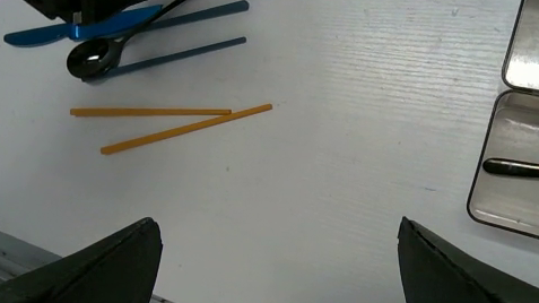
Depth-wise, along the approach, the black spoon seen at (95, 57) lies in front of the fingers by 0.276 m.
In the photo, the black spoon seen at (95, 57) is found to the left of the gripper.
